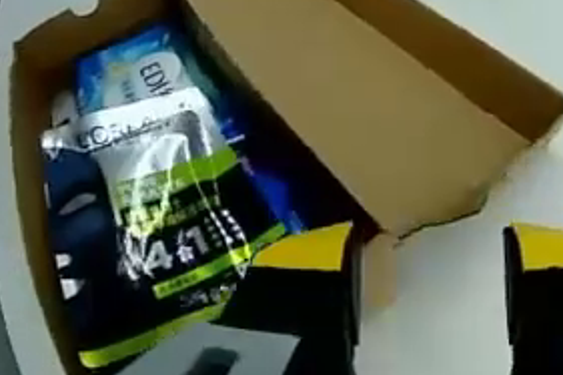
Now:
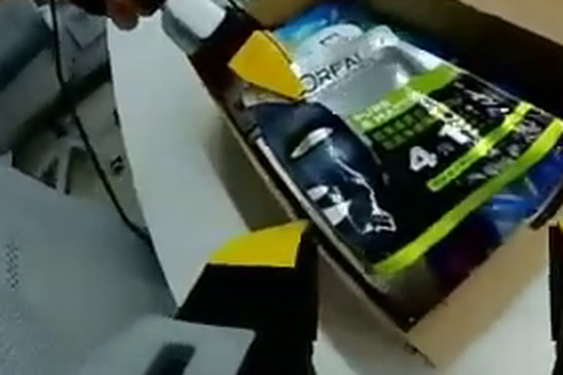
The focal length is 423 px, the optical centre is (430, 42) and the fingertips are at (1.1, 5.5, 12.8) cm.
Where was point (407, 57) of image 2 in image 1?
[196, 130]
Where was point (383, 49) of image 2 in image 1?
[180, 113]
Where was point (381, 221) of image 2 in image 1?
[100, 312]
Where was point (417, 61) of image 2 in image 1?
[202, 139]
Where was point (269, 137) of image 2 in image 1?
[47, 184]
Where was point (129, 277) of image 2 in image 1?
out of view
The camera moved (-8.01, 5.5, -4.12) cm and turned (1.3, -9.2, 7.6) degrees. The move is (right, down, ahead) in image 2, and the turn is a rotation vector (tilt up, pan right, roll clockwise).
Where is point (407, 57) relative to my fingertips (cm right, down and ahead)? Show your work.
In image 1: (196, 130)
Lens distortion: too large to triangulate
Depth by eye ≈ 26.1 cm
Right of the camera = (x − centre x) × depth / focal length = (407 − 430) × 26.1 / 423 = -1.4 cm
Down from the camera = (y − centre y) × depth / focal length = (57 − 42) × 26.1 / 423 = 0.9 cm
Offset = (right, down, depth) − fingertips = (-1.4, 0.9, 26.1) − (1.1, 5.5, 12.8) = (-2.5, -4.6, 13.3) cm
Between the fingers? no
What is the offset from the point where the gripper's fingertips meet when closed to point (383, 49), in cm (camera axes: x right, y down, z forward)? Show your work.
In image 1: (180, 113)
Lens distortion: too large to triangulate
Depth by eye ≈ 27.6 cm
Right of the camera = (x − centre x) × depth / focal length = (383 − 430) × 27.6 / 423 = -3.1 cm
Down from the camera = (y − centre y) × depth / focal length = (49 − 42) × 27.6 / 423 = 0.5 cm
Offset = (right, down, depth) − fingertips = (-3.1, 0.5, 27.6) − (1.1, 5.5, 12.8) = (-4.2, -5.0, 14.8) cm
Between the fingers? no
